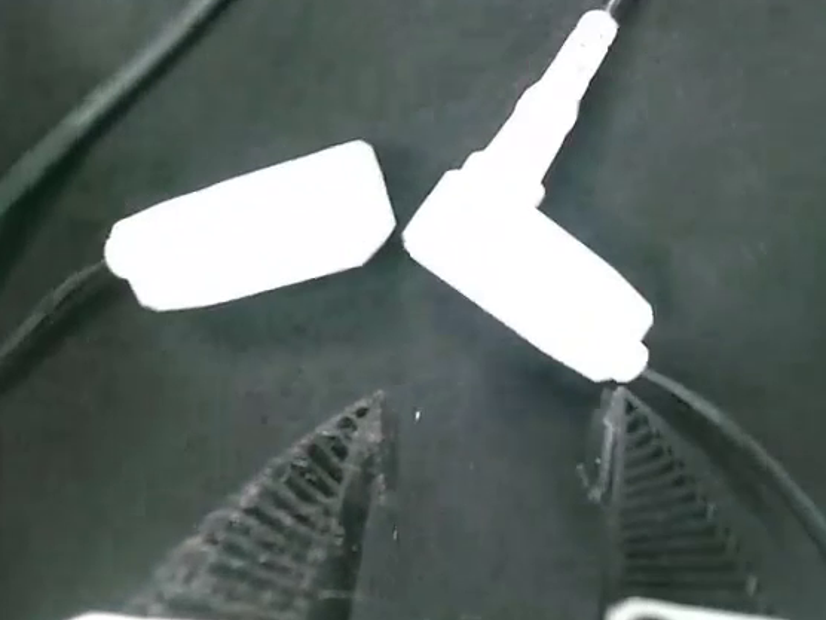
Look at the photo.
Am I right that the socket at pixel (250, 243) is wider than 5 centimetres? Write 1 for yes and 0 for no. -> 0
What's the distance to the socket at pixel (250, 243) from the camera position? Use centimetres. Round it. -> Around 13 centimetres.
